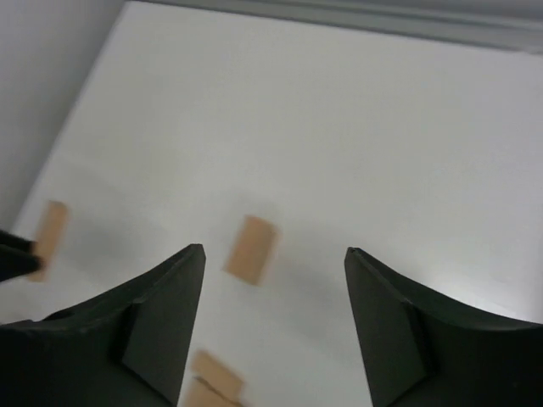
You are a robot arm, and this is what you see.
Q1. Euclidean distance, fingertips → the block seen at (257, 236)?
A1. 300mm.

